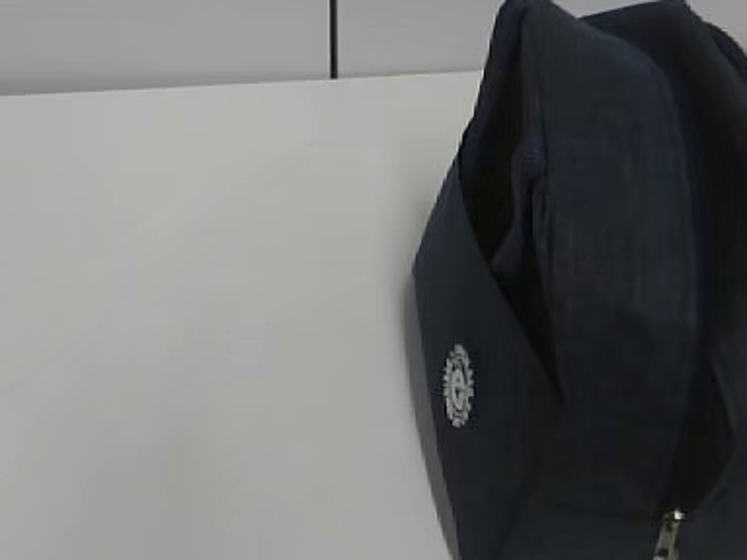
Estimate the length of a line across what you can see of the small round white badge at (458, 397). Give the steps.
Physical size ~ 3.5 cm
Edges: (458, 344), (458, 428)
Size in the image = 428 - 344 = 84 px
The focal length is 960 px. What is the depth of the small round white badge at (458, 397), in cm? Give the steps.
Distance from the camera = focal length * physical size / size in the image = 960 * 3.5 / 84 = 40.0 cm
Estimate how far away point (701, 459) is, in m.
0.335
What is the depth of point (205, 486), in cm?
43.0
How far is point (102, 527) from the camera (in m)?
0.414
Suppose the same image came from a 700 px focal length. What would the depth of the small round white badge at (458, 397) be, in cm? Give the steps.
Distance from the camera = focal length * physical size / size in the image = 700 * 3.5 / 84 = 29.2 cm
